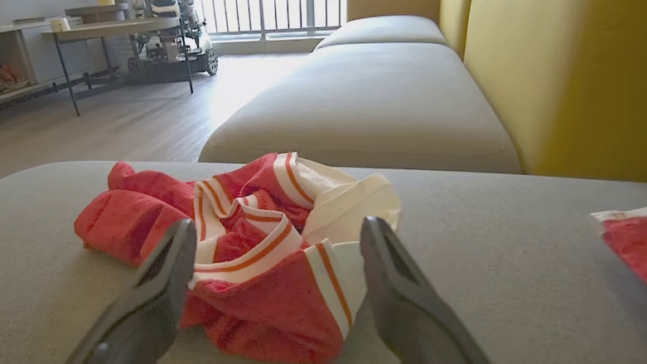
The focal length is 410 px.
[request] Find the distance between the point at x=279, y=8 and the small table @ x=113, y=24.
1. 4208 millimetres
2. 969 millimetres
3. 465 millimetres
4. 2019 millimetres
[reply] 4.
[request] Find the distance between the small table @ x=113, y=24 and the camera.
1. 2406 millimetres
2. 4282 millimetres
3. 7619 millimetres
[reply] 1.
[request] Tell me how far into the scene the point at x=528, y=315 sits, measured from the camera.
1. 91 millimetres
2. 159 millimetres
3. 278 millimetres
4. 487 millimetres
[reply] 3.
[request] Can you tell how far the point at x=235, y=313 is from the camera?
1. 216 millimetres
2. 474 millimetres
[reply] 1.
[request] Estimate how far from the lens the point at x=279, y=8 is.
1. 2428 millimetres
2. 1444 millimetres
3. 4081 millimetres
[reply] 3.
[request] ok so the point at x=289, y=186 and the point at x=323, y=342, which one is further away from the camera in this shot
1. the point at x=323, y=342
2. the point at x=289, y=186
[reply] 2.
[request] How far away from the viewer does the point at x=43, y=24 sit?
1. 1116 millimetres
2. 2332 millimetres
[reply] 2.
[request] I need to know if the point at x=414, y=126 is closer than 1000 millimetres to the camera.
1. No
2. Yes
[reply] 2.
